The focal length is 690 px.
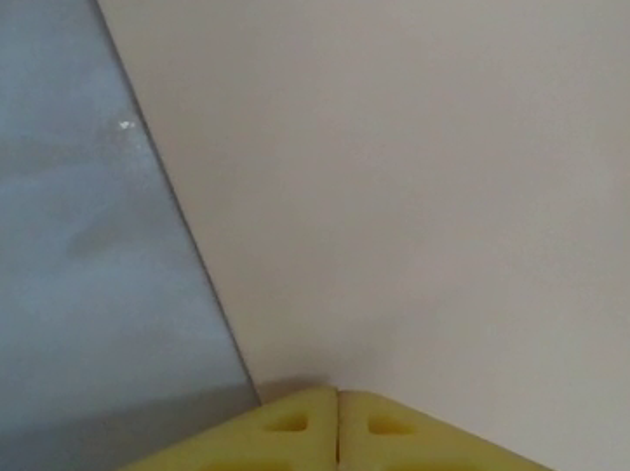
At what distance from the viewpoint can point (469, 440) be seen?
78 mm

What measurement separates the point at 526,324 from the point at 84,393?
6.7 cm

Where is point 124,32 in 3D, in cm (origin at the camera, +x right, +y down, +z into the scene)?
(-2.2, -2.4, 7.8)

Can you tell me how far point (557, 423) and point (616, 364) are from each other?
1.6 cm

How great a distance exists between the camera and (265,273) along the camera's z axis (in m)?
0.09

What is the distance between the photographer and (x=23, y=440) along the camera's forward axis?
0.265 ft

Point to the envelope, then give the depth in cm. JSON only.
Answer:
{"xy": [432, 99], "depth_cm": 9.7}

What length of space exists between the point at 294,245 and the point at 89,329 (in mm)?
27

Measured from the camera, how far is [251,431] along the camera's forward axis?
0.08 meters

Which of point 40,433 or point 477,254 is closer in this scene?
point 40,433

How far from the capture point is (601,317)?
0.388 feet

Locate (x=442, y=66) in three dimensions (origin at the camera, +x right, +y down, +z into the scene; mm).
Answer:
(18, -24, 97)

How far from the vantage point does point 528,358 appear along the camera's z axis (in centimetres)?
11.2

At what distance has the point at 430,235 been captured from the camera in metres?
0.10

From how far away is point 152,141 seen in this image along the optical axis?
0.08 m

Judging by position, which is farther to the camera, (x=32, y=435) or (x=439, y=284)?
(x=439, y=284)
